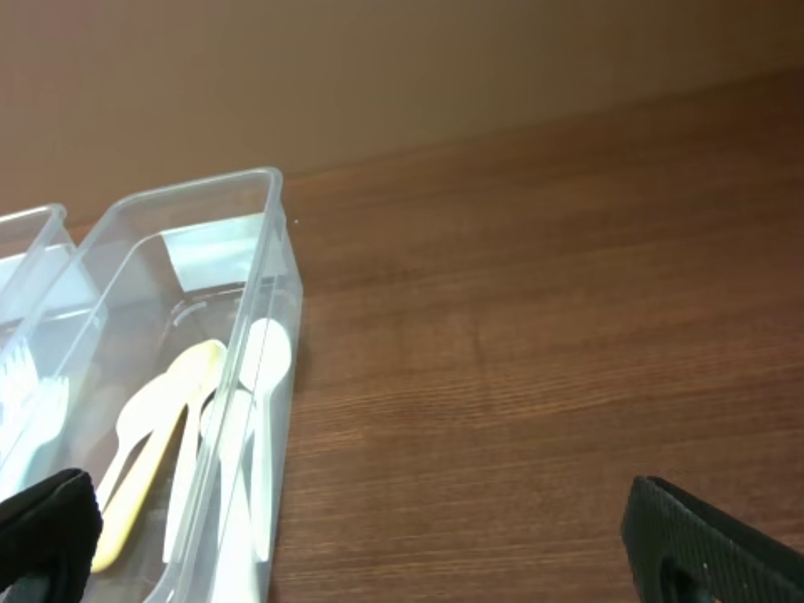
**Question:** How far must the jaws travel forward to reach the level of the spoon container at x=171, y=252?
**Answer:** approx. 0.334 metres

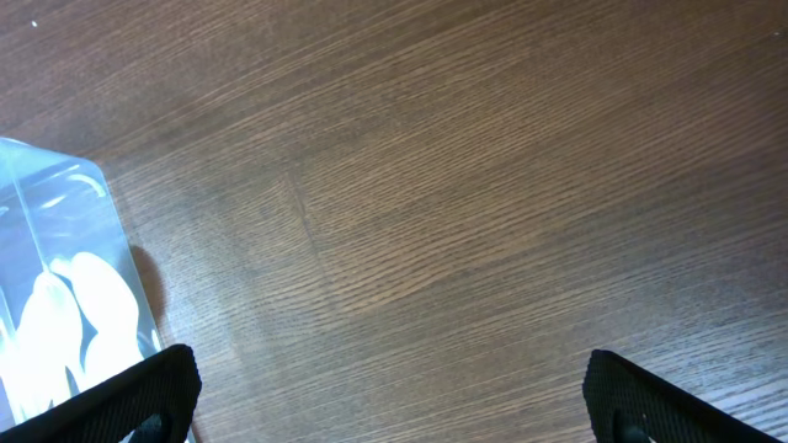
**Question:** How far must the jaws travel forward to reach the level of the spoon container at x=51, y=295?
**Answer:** approx. 0.151 metres

